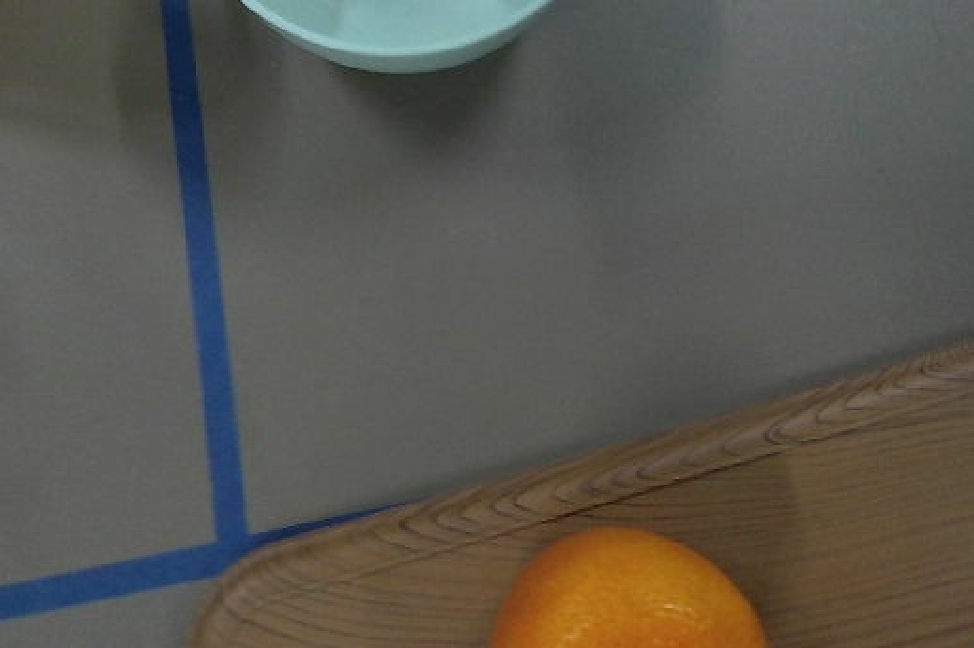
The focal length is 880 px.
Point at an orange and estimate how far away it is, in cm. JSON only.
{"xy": [609, 588], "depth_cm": 22.6}
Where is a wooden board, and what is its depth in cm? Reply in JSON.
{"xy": [902, 506], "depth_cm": 27.3}
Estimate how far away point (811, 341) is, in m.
0.30
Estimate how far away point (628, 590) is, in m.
0.23
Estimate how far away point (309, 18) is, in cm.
30.8
